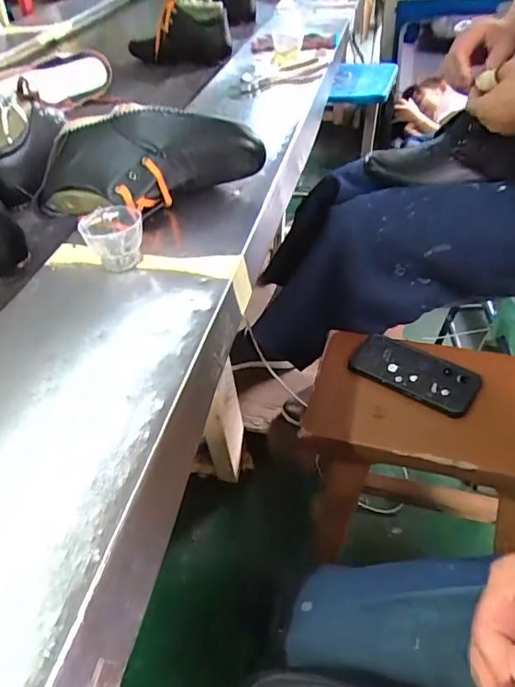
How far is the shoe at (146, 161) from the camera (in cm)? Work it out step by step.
Opposite edges: (47, 163), (265, 153)
Physical size across the view ~ 26.0 cm
Apparent size = sqrt((265 - 47)**2 + (163 - 153)**2) = 218 px
Focal length ~ 490 px
Distance from the camera = focal length * physical size / apparent size = 490 * 26.0 / 218 = 58.4 cm
